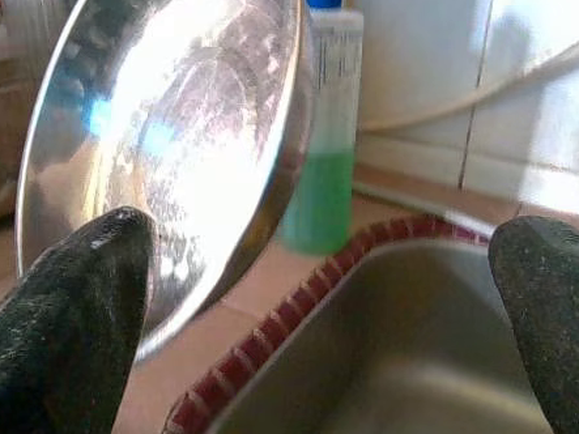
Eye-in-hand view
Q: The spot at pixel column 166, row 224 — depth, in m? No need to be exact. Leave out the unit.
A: 0.20
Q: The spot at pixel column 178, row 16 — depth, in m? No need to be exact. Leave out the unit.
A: 0.21
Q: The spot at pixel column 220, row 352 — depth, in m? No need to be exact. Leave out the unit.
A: 0.31
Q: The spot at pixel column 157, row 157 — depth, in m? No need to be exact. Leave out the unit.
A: 0.22
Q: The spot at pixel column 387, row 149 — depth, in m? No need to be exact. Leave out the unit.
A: 0.52
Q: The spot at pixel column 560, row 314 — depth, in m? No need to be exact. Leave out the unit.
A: 0.08
